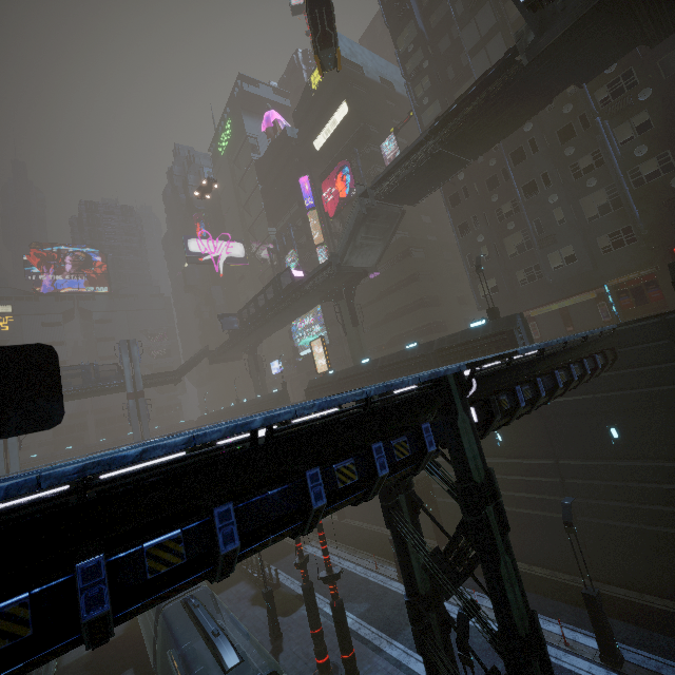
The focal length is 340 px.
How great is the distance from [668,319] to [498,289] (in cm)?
1575

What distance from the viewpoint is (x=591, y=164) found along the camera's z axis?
2456 centimetres

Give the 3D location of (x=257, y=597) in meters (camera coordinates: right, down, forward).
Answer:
(-5.43, 17.72, 23.00)

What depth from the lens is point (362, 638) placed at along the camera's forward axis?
16938 mm

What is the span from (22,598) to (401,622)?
19.8m

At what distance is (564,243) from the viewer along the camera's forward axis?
2492cm

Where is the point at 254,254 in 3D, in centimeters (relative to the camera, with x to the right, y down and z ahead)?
(-1923, -1923, 7838)

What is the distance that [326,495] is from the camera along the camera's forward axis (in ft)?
17.7

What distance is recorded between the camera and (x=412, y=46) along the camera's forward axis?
109ft

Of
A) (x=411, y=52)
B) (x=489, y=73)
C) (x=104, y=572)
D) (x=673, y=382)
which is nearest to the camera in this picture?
(x=104, y=572)

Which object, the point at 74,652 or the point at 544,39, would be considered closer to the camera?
the point at 544,39

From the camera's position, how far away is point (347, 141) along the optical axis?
4259cm

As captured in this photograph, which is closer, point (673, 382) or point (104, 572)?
point (104, 572)

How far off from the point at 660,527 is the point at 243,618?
2291 centimetres

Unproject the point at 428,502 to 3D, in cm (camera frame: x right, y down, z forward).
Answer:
(642, 1162, 2377)

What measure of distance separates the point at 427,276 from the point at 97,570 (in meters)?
39.6

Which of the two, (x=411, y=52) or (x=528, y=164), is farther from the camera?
(x=411, y=52)

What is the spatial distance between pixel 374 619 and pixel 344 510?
15.2 meters

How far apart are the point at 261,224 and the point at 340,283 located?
46.7 m

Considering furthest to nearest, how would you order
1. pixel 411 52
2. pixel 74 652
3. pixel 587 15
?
1. pixel 411 52
2. pixel 74 652
3. pixel 587 15

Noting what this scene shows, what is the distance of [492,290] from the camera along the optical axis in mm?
29688

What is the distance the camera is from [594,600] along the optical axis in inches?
502

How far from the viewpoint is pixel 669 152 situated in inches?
800
